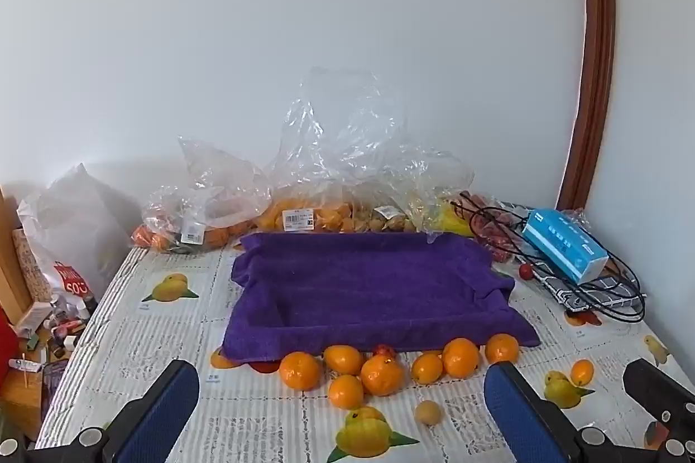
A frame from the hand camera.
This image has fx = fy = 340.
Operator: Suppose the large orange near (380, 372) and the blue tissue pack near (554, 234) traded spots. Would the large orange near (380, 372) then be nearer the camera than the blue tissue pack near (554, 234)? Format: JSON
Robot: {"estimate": "no"}
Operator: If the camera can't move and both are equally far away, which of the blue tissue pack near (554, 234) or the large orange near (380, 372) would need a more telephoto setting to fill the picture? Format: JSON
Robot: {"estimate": "the large orange"}
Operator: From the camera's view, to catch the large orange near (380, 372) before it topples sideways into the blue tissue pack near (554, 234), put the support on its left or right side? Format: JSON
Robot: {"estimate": "right"}
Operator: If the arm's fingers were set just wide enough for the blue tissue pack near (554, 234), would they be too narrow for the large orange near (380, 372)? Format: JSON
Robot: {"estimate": "no"}
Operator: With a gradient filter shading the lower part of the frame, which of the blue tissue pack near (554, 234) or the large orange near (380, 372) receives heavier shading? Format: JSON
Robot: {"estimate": "the large orange"}
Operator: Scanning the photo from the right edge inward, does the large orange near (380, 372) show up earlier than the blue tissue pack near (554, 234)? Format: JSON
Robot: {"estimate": "no"}
